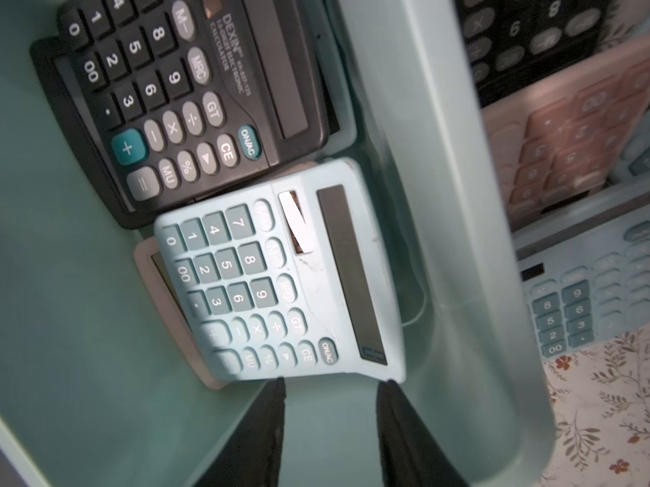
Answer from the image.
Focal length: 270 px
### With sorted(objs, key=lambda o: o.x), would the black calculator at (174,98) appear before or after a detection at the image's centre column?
before

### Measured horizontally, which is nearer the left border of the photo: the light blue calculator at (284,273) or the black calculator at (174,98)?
the black calculator

